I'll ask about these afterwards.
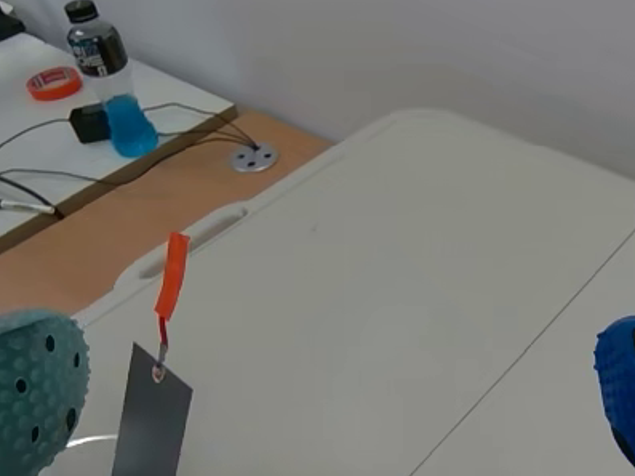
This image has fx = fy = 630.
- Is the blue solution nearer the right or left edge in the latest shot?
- Left
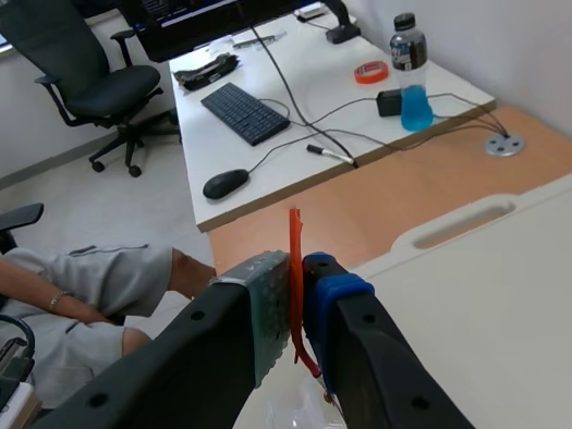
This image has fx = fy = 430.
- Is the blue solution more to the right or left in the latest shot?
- Right
